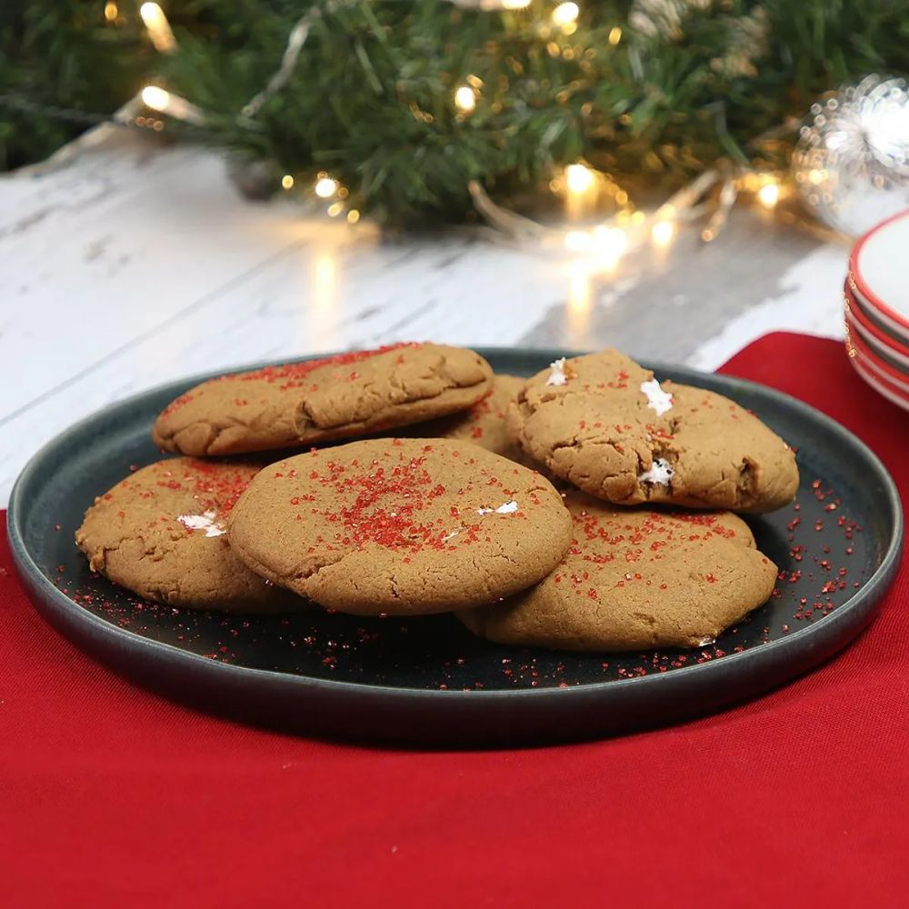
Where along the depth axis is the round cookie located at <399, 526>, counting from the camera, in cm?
49.1 cm
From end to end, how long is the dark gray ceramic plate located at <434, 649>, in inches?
8.3 in
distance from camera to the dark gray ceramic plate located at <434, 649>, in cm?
49.3 cm
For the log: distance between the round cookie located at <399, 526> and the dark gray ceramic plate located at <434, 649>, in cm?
3.2 cm
